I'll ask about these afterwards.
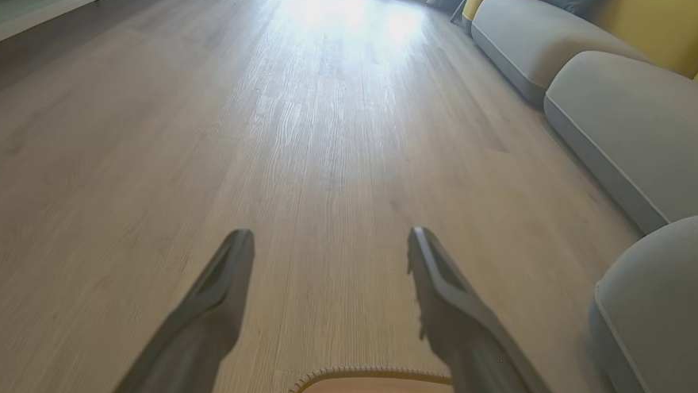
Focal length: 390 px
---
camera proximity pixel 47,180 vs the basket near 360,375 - the basket near 360,375
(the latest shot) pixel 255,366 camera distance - 59 cm
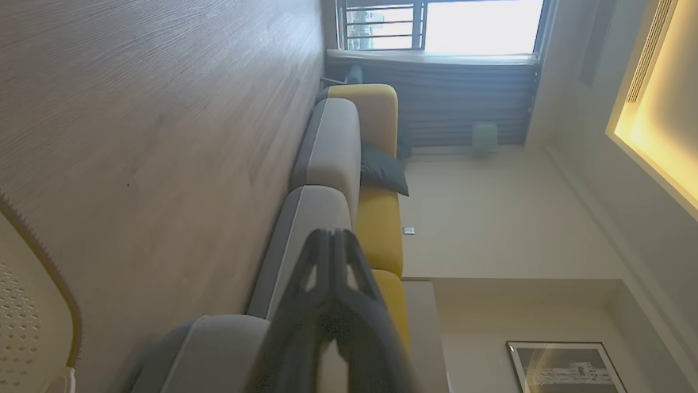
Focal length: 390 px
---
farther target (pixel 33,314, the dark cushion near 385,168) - the dark cushion near 385,168
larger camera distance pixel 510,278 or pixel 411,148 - pixel 411,148
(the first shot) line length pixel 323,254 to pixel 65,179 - 56 cm
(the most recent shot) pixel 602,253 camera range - 283 cm
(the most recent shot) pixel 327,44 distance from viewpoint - 374 cm
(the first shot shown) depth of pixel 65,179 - 79 cm
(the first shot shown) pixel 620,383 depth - 64 cm
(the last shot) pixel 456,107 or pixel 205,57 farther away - pixel 456,107
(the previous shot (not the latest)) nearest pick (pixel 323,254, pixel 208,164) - pixel 323,254
